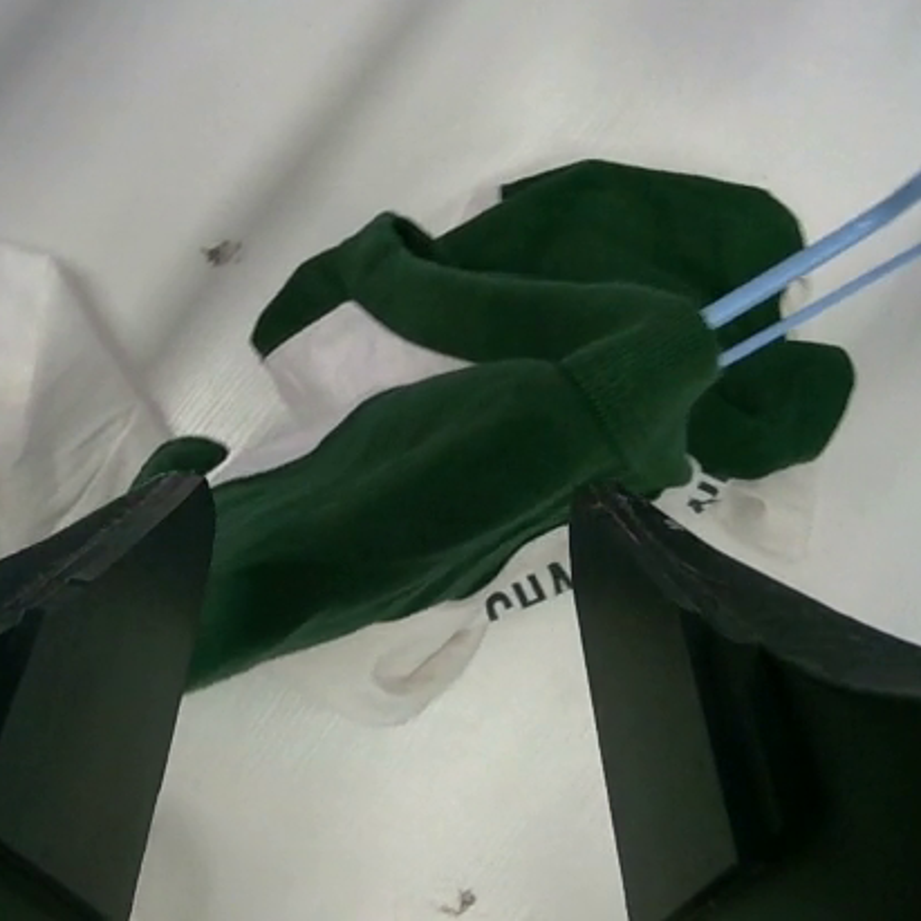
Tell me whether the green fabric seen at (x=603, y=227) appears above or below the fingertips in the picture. Above.
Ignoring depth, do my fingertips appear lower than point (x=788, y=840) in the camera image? No.
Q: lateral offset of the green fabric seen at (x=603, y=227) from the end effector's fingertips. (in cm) Right 9.8 cm.
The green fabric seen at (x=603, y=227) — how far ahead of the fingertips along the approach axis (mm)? 267 mm.
